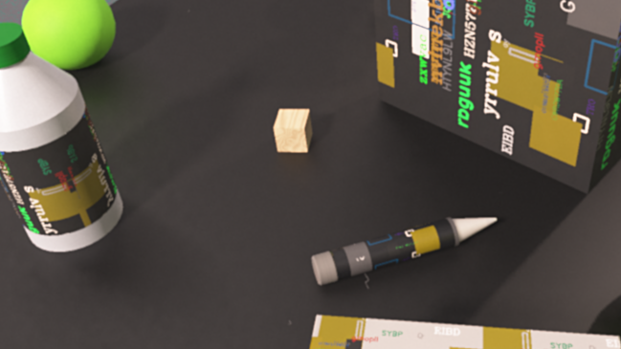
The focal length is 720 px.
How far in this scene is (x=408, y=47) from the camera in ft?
1.690

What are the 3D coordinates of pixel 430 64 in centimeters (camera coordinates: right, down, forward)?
(8.5, -7.8, 50.8)

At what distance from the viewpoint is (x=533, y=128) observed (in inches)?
18.54

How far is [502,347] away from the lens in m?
0.296

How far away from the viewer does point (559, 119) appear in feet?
1.479

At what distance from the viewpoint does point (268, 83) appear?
0.607 meters

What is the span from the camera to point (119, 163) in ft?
1.790

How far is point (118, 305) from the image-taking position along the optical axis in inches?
17.37

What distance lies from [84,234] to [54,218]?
0.024 m

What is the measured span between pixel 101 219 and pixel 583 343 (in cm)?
31.5

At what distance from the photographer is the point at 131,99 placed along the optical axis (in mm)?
610

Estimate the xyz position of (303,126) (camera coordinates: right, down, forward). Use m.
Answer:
(-0.005, -0.035, 0.519)

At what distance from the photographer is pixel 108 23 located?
633 mm

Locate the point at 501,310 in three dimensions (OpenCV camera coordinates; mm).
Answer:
(109, 77, 407)
